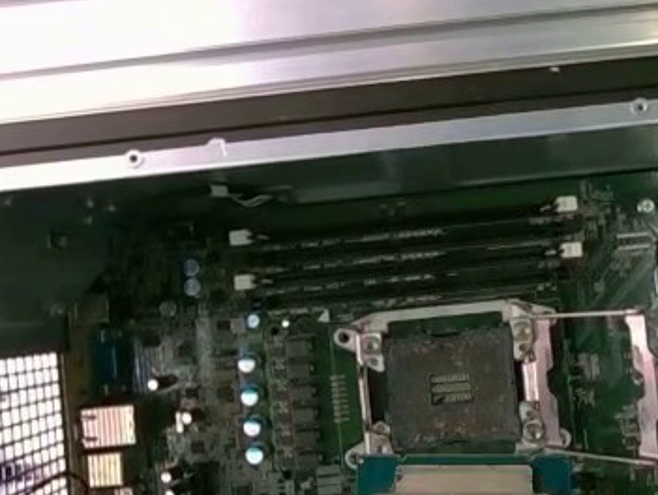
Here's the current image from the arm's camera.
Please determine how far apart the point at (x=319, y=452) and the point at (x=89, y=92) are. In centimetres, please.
21.1 centimetres

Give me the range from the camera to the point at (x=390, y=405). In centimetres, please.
33.9 centimetres

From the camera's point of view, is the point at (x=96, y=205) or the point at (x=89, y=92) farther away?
the point at (x=89, y=92)

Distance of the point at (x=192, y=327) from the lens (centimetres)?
35.7 centimetres

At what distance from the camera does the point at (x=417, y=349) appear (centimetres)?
34.0 centimetres

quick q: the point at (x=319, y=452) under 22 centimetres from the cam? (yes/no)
no

